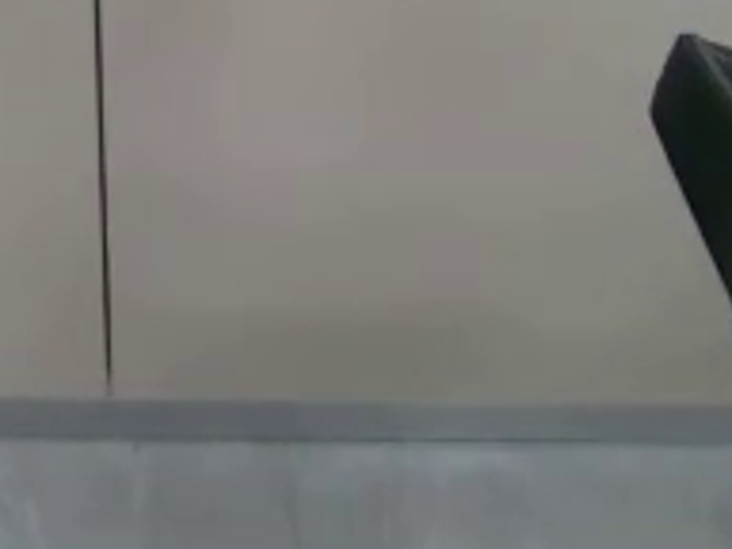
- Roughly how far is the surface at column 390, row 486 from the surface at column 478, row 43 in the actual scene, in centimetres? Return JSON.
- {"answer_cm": 37.0}
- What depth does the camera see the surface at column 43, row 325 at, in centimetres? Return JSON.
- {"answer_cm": 70.9}
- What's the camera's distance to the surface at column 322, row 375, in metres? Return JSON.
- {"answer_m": 0.785}
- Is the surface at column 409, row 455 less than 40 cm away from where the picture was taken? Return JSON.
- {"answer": false}
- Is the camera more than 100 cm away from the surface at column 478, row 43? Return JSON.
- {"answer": false}
